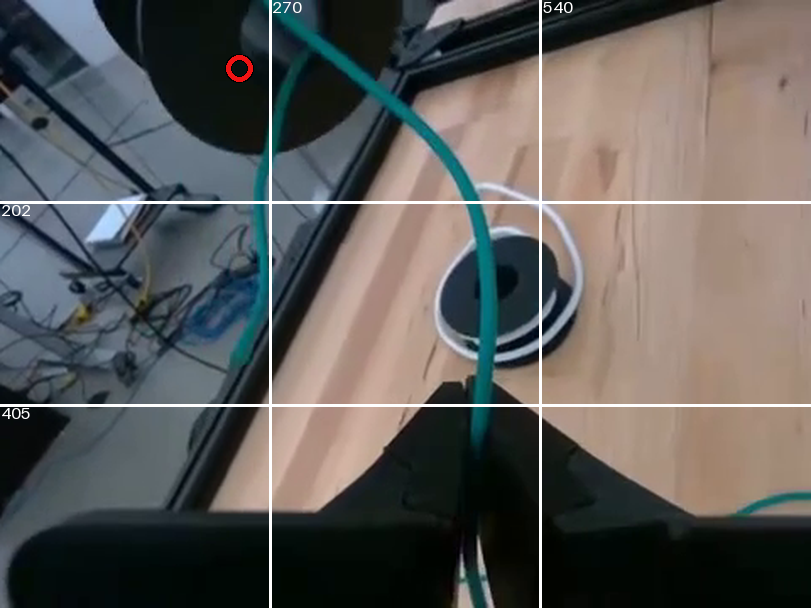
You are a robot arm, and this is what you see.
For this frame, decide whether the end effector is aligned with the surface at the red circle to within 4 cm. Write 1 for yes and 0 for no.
0
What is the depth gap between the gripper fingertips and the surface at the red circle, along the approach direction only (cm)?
4.2
